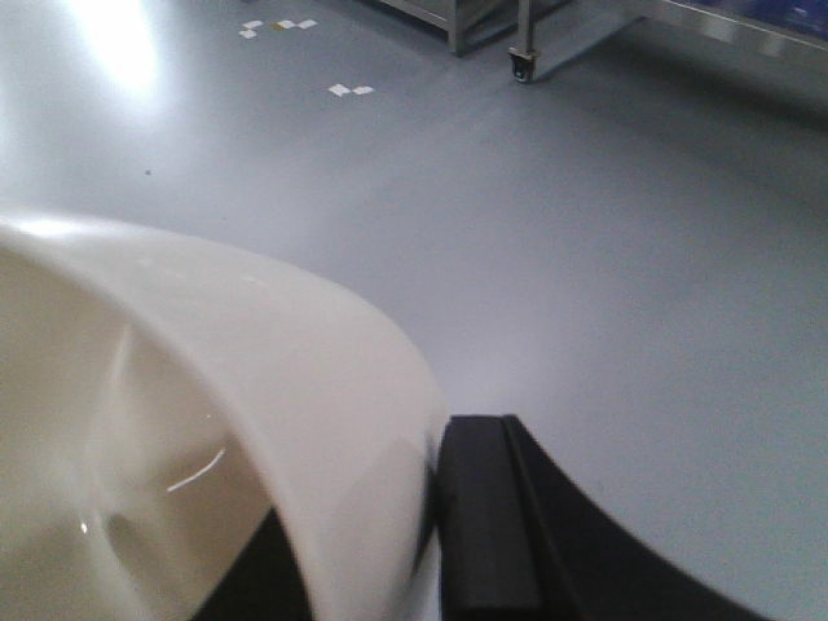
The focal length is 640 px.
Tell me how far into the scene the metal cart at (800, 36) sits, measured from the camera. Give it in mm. 1348
